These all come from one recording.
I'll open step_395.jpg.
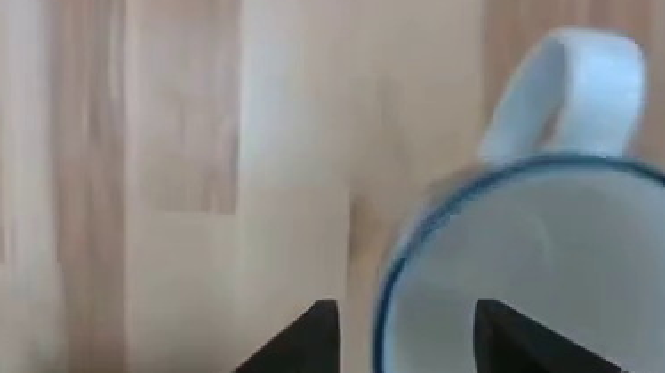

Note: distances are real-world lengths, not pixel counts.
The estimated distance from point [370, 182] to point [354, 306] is 0.049 metres.
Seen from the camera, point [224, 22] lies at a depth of 0.214 metres.
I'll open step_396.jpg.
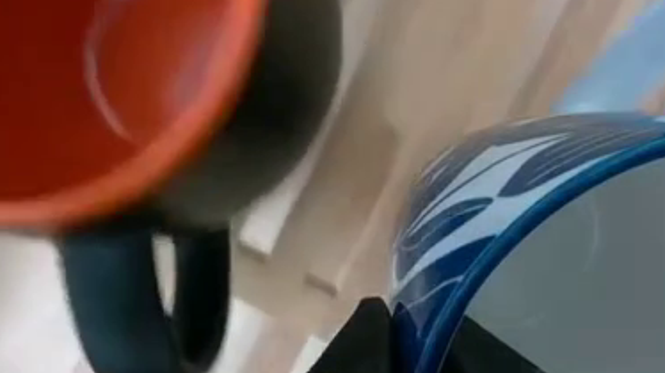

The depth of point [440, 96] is 0.228 metres.
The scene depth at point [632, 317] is 0.132 metres.
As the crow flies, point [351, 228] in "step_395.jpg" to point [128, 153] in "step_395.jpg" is 0.087 metres.
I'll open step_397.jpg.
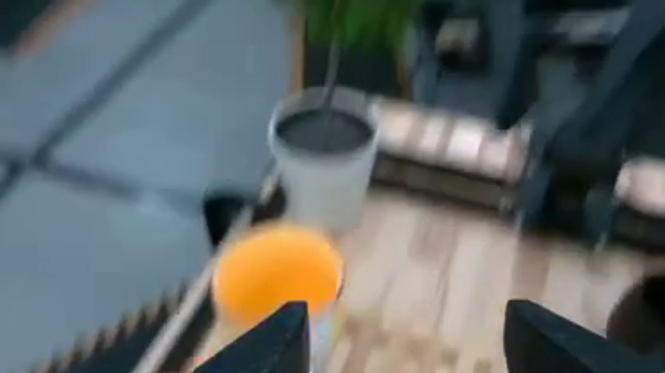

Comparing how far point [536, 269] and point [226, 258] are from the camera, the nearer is point [226, 258].
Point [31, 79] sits 2.724 metres from the camera.
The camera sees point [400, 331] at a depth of 0.613 metres.
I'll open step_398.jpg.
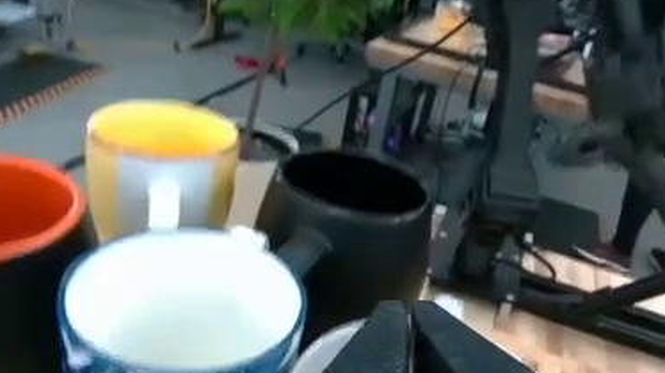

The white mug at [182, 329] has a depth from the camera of 0.204 metres.
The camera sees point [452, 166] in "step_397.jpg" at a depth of 0.798 metres.
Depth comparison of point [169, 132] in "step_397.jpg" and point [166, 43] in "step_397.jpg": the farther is point [166, 43] in "step_397.jpg".
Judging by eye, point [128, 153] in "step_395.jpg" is 0.218 metres from the camera.
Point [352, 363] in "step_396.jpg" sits 0.076 metres from the camera.
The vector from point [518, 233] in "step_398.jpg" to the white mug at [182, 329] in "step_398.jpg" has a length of 0.579 metres.
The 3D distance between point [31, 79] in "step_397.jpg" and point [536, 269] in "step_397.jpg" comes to 2.680 metres.
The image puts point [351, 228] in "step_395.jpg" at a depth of 0.221 metres.
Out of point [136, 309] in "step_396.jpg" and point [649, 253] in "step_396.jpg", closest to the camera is point [136, 309] in "step_396.jpg".
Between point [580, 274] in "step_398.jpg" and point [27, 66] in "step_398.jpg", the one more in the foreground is point [580, 274] in "step_398.jpg".
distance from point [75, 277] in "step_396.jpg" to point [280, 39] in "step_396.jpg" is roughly 0.054 metres
